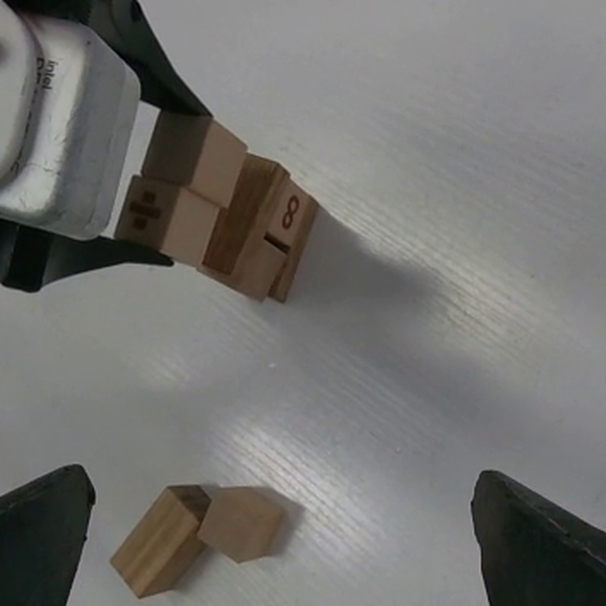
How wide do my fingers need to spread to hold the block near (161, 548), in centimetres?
Around 3.7 cm.

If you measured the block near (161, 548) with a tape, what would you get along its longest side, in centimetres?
Around 6.6 cm.

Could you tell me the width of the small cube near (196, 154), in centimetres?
Around 4.0 cm.

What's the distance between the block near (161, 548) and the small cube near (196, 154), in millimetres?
Around 206 mm.

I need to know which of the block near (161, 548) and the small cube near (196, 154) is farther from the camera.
The block.

